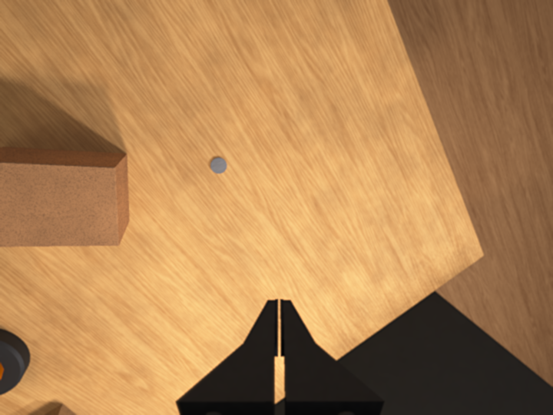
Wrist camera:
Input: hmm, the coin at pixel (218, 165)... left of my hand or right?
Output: left
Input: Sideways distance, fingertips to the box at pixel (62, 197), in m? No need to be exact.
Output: left: 0.19 metres
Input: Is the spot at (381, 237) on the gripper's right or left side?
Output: right
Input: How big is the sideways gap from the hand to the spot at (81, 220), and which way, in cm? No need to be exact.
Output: left: 18 centimetres
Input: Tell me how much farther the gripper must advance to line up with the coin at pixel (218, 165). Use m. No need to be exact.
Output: ~0.26 metres
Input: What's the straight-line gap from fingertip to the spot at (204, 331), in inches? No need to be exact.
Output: ~14 inches
